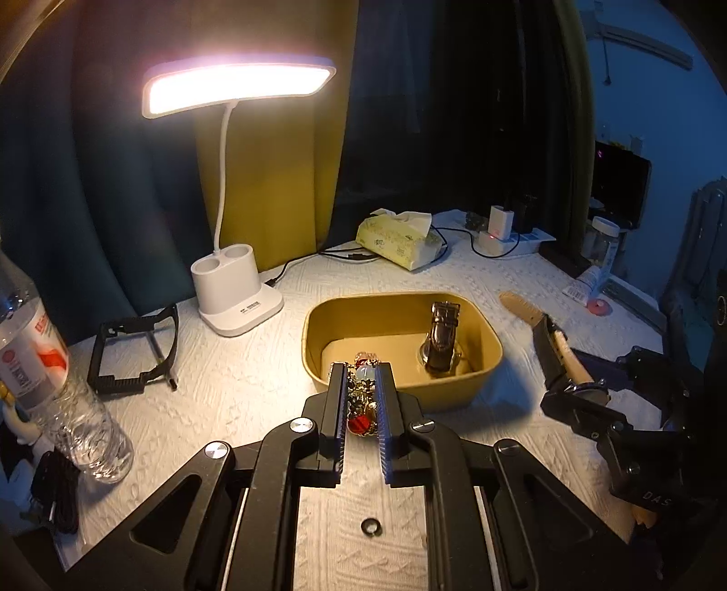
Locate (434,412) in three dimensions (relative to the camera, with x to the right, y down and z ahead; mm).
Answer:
(64, 99, 221)

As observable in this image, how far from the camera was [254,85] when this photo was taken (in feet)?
0.510

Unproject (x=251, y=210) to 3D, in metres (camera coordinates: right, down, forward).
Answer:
(-0.157, -0.125, 0.371)

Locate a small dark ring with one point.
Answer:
(371,528)

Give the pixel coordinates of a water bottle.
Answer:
(50, 387)

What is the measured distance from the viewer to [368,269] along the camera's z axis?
0.446 meters

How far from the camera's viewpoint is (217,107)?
266 millimetres

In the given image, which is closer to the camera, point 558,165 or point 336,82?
point 336,82

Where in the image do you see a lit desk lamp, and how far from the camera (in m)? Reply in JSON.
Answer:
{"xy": [236, 291], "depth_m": 0.335}

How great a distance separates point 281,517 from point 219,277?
1.037ft

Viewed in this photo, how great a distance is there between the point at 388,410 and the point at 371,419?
0.034 metres

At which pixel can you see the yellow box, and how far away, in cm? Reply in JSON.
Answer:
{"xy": [439, 393], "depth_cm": 19.6}

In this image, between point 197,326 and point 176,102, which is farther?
point 197,326

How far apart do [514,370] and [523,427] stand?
72mm

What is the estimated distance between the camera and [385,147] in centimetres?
54.3

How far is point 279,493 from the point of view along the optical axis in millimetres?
52

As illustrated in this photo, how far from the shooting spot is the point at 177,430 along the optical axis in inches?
7.55

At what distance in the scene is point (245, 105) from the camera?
0.274m

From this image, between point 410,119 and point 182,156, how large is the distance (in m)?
0.510

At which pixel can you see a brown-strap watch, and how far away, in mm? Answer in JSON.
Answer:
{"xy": [440, 338], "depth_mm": 219}

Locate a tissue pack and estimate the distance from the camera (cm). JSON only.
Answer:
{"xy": [399, 237], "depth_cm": 41.9}

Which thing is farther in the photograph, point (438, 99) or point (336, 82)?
point (438, 99)

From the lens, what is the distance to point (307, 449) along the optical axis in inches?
2.91
